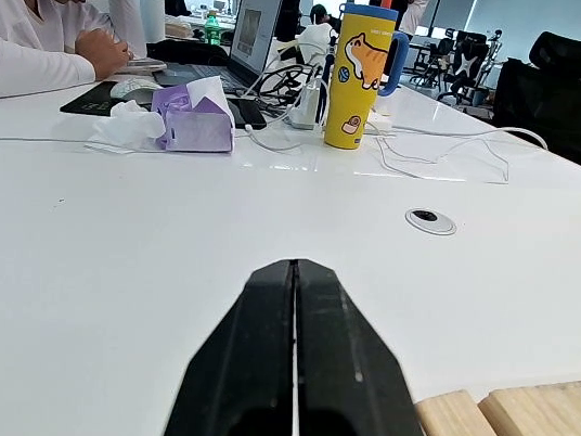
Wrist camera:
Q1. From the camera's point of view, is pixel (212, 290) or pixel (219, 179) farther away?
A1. pixel (219, 179)

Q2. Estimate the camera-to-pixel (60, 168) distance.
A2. approx. 38.8 centimeters

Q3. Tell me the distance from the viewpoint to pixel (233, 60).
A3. approx. 111.0 centimeters

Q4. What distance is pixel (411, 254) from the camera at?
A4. approx. 32.7 centimeters

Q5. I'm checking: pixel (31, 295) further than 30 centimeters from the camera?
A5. no

